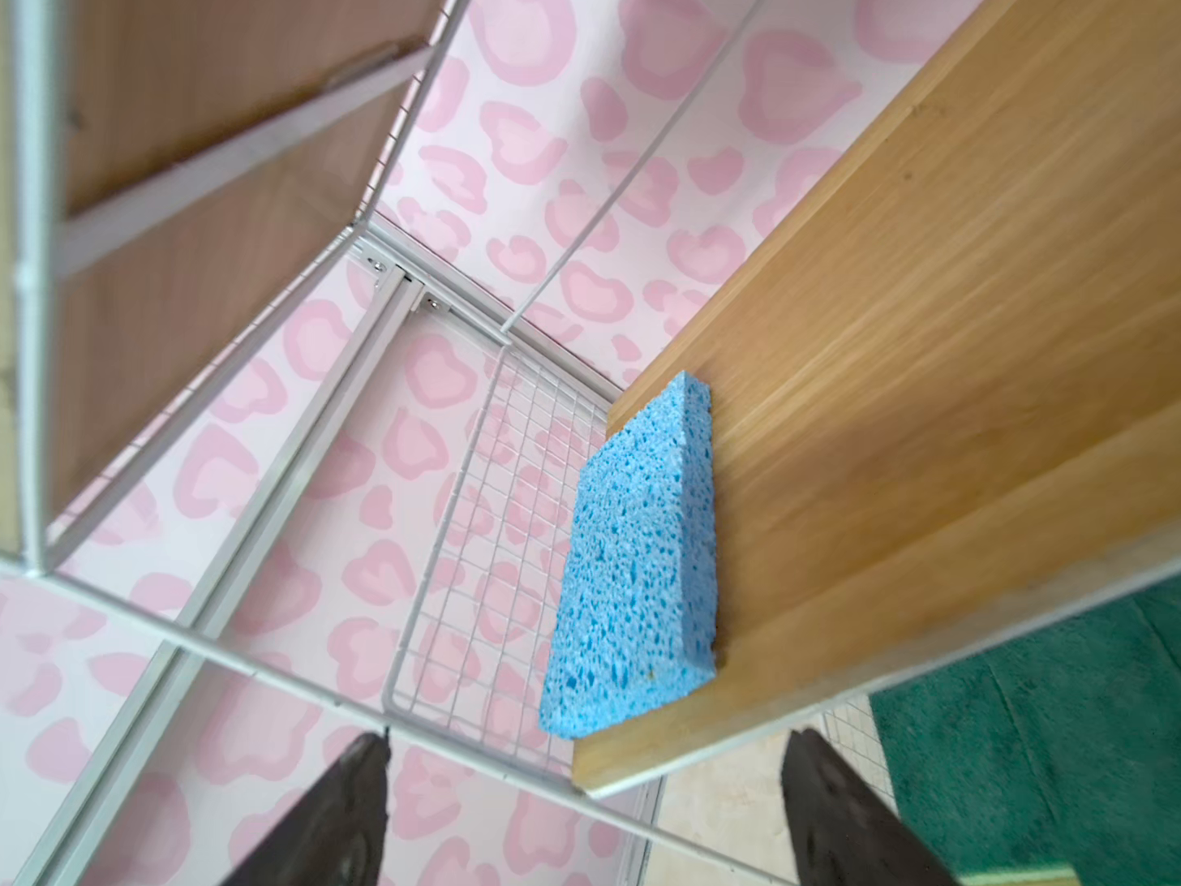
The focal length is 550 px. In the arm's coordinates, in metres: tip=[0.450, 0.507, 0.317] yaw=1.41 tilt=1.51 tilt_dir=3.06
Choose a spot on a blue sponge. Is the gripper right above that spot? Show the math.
Blue sponge: at (632, 657)
Spot straight below the gripper: (786, 853)
Offset right in the image ≈ -0.026 m
Offset up in the image ≈ 0.056 m
Image right, in the arm's axes = (cos(yaw), sin(yaw)) = (cos(1.41), sin(1.41)) = (0.160, 0.987)
Image up, in the arm's axes = (-sin(yaw), cos(yaw)) = (-0.987, 0.160)
Move = offset right * image right + offset up * image up = -0.026 * (0.160, 0.987) + 0.056 * (-0.987, 0.160) = (-0.059, -0.017) m
Target = tip + move = (0.450, 0.507) + (-0.059, -0.017) = (0.391, 0.490) m
Length of the move = sqrt((-0.059)^2 + (-0.017)^2) = 0.061 m
Lined up (within 0.02 m)? 0.061 >= 0.02, so no
